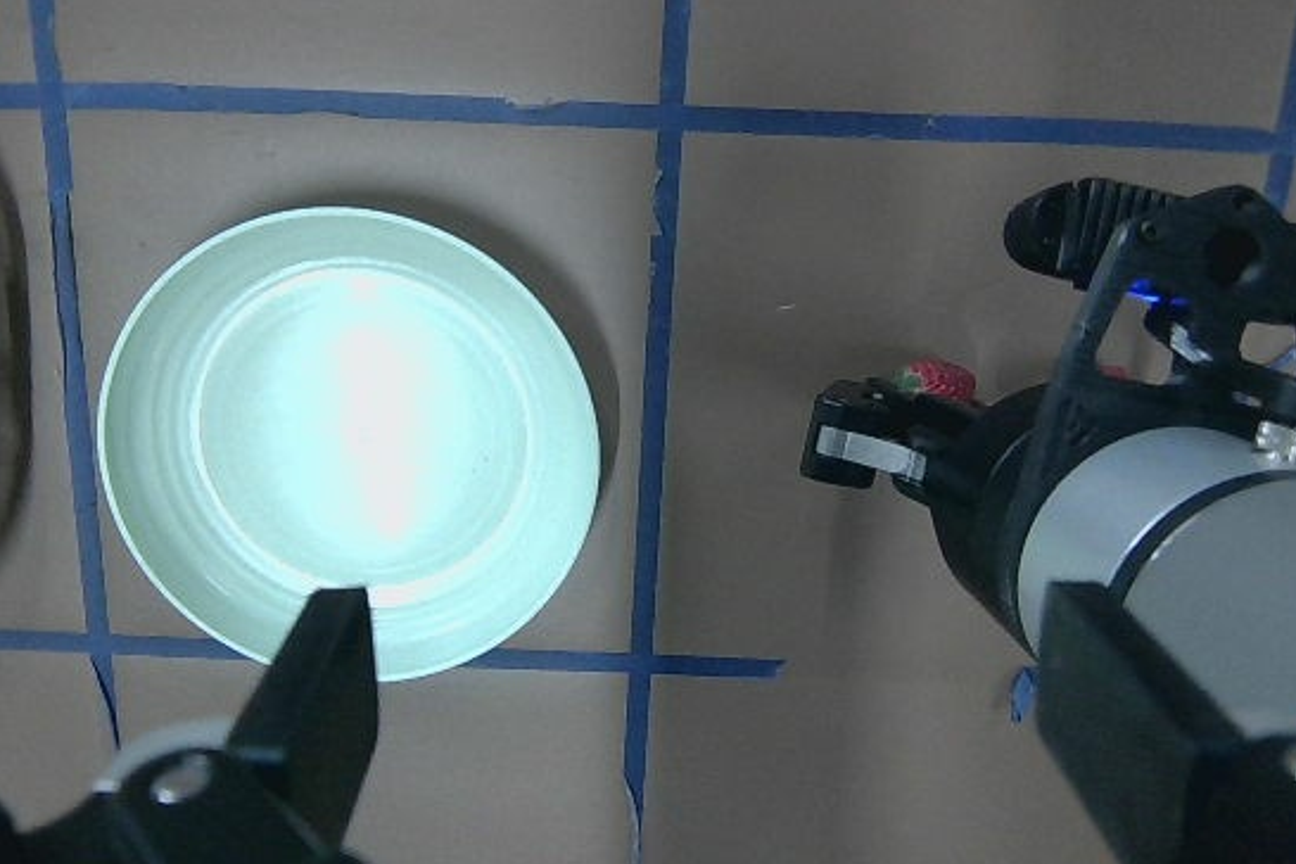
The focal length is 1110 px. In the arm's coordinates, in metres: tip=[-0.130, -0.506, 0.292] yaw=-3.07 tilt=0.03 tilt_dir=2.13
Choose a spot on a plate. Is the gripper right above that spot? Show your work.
Plate: pixel (345, 404)
Where the gripper would land: (657, 271)
Gap right in the picture ≈ -0.127 m
Gap up in the picture ≈ -0.051 m
Picture right, in the arm's axes = (cos(yaw), sin(yaw)) = (cos(-3.07), sin(-3.07)) = (-0.997, -0.072)
Picture up, in the arm's axes = (-sin(yaw), cos(yaw)) = (0.072, -0.997)
Move = gap right × picture right + gap up × picture up = -0.127 × (-0.997, -0.072) + (-0.051) × (0.072, -0.997) = (0.123, 0.060) m
New position = tip + move = (-0.130, -0.506) + (0.123, 0.060) = (-0.007, -0.446) m
Length of the move = √(0.123² + 0.060²) = 0.137 m
Lined up (within 0.02 m)? 0.137 ≥ 0.02, so no
